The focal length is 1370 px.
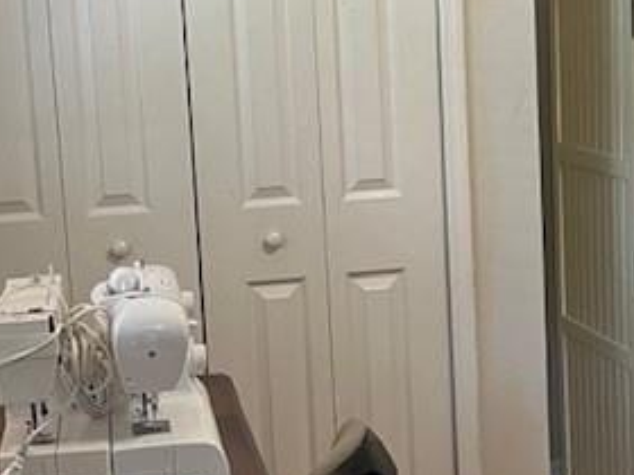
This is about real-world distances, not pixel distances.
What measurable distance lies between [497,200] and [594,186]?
1.58ft

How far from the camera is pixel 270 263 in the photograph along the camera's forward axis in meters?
3.22

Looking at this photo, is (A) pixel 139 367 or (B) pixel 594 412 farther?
(B) pixel 594 412

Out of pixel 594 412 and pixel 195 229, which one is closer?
pixel 195 229

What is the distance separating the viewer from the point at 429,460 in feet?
11.0

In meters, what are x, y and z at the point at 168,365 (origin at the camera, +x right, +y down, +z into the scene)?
(-0.19, 0.17, 1.80)

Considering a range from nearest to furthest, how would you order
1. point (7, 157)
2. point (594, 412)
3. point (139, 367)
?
point (139, 367) < point (7, 157) < point (594, 412)

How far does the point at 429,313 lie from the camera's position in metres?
3.31

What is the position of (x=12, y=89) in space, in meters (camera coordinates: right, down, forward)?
(-0.68, -0.33, 3.06)

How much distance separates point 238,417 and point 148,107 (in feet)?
3.79

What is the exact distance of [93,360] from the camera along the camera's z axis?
185cm

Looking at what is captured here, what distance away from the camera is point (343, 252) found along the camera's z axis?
10.7 feet

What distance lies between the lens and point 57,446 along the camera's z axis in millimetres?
1801

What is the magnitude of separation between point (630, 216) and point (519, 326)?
1.30ft

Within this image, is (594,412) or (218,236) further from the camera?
(594,412)

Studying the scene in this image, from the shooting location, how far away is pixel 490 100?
128 inches

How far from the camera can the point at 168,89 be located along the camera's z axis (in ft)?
10.2

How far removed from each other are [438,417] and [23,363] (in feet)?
5.63

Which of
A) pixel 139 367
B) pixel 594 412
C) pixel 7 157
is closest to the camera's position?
pixel 139 367

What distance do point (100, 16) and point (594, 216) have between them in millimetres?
1440

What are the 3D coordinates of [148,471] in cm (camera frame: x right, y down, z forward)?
(-22, 31, 181)

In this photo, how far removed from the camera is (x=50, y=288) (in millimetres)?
1974

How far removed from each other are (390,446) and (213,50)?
1.05 metres
